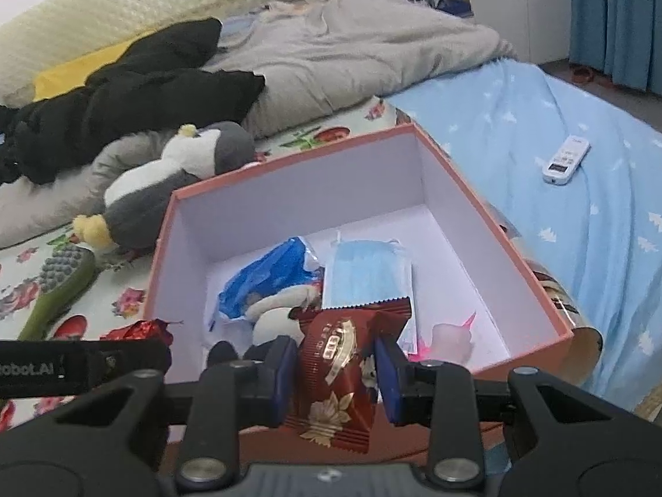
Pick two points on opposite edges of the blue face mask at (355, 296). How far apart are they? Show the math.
Physical size ≈ 9.2 cm
Opposite edges: (322, 296), (412, 296)
Size in pixels = 412 - 322 = 90 px
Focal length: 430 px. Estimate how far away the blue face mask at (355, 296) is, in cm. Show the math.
Distance = focal length · physical size / size in pixels = 430 · 9.2 / 90 = 44.0 cm
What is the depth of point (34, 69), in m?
1.608
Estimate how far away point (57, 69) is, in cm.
160.3
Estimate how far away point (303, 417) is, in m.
0.144
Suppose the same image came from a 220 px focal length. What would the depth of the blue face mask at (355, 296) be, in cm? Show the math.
Distance = focal length · physical size / size in pixels = 220 · 9.2 / 90 = 22.5 cm
